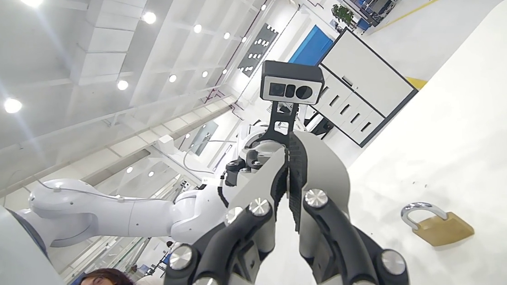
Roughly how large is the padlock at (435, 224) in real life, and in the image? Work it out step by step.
Real size: about 6.2 cm
Edge pixels: (406, 205), (460, 240)
Size in pixels = sqrt((460 - 406)^2 + (240 - 205)^2) = 64 px
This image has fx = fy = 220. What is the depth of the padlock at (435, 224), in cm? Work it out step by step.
Depth = focal length * real size / size in pixels = 220 * 6.2 / 64 = 21.3 cm
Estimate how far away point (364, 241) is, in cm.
7.8
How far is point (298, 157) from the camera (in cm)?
11.2
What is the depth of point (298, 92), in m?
0.23
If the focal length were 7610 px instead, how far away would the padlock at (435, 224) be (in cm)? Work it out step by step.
Depth = focal length * real size / size in pixels = 7610 * 6.2 / 64 = 737.2 cm
